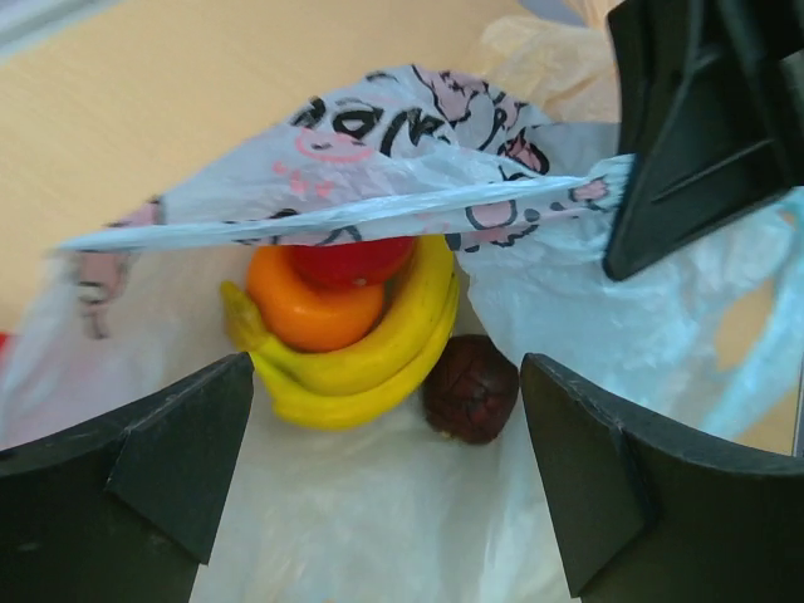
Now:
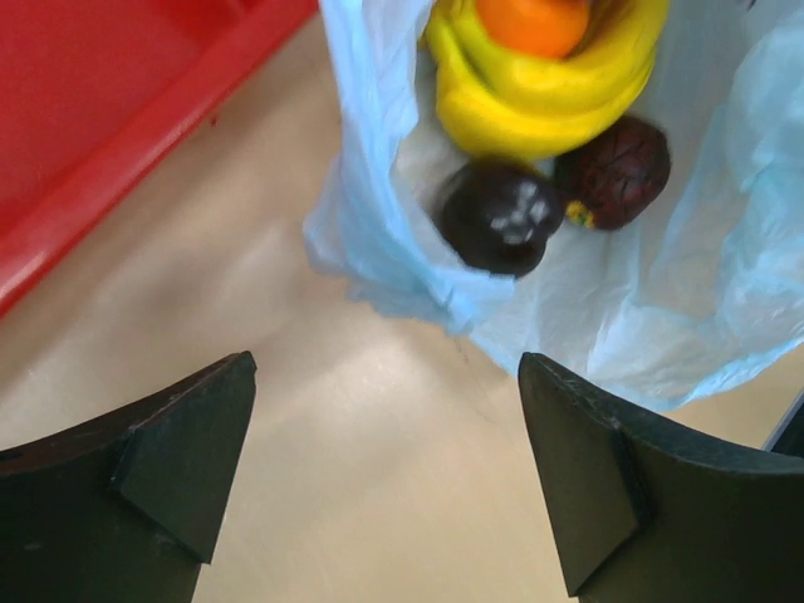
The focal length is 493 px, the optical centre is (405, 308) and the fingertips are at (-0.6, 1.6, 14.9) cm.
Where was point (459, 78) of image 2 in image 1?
[277, 392]
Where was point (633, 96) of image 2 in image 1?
[446, 332]
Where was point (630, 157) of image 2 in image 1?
[463, 382]
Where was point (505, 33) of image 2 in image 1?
[298, 342]
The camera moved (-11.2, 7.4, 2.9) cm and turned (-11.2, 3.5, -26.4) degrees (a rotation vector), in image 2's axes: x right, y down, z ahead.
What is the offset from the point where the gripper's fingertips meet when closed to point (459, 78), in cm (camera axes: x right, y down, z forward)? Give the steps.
Match in image 1: (277, 392)
Lens distortion: small
Without the rotation = (277, 392) rotated by (11.2, -3.5, 26.4) degrees = (243, 225)
Disparity in x = 243 − 459 = -216 px
Pixels from centre = 243 − 405 = -162 px
Depth = (focal length × move right − pixels from centre × move ahead) / disparity = (493 × (-11.2) − (-162) × 2.9) / (-216) = (-5521.6 − (-469.8)) / (-216) = -5051.8 / (-216) = 23.4 cm
Right of the camera = (x − centre x) × depth / focal length = (459 − 405) × 23.4 / 493 = 2.6 cm
Down from the camera = (y − centre y) × depth / focal length = (78 − 308) × 23.4 / 493 = -10.9 cm
From the fingertips = (right, down, depth) − fingertips = (2.6, -10.9, 23.4) − (-0.6, 1.6, 14.9) = (3.2, -12.5, 8.5) cm
Between the fingers? no
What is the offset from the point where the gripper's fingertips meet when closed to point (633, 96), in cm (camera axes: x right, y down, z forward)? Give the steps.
Match in image 1: (446, 332)
Lens distortion: small
Without the rotation = (446, 332) rotated by (11.2, -3.5, 26.4) degrees = (424, 248)
Disparity in x = 424 − 633 = -209 px
Pixels from centre = 424 − 405 = 19 px
Depth = (focal length × move right − pixels from centre × move ahead) / disparity = (493 × (-11.2) − 19 × 2.9) / (-209) = (-5521.6 − 55.1) / (-209) = -5576.7 / (-209) = 26.7 cm
Right of the camera ≈ 12.5 cm
Down from the camera ≈ -11.6 cm
From the fingertips = (right, down, depth) − fingertips = (12.5, -11.6, 26.7) − (-0.6, 1.6, 14.9) = (13.1, -13.2, 11.8) cm
Between the fingers? no
